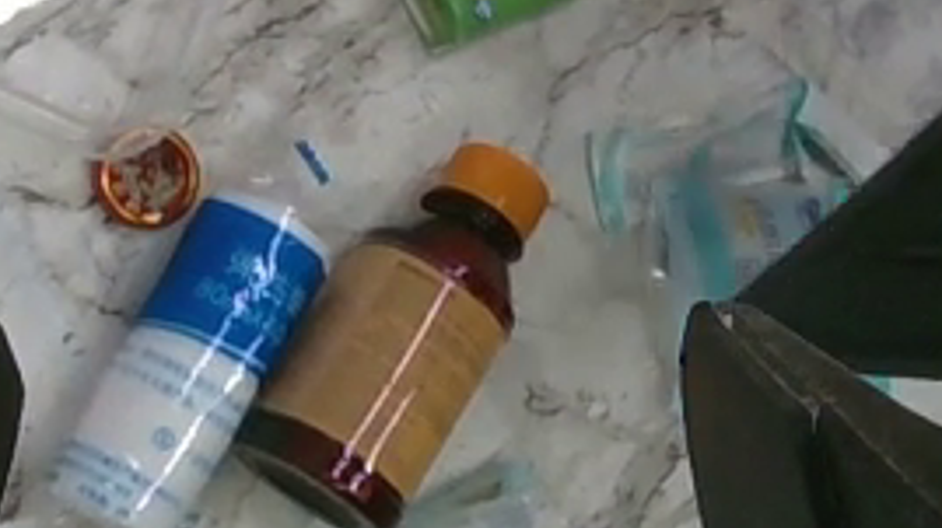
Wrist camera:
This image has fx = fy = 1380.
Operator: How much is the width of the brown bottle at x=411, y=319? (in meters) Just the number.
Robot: 0.042
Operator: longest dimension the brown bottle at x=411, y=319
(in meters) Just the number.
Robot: 0.101
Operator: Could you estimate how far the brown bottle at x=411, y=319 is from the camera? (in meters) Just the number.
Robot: 0.321
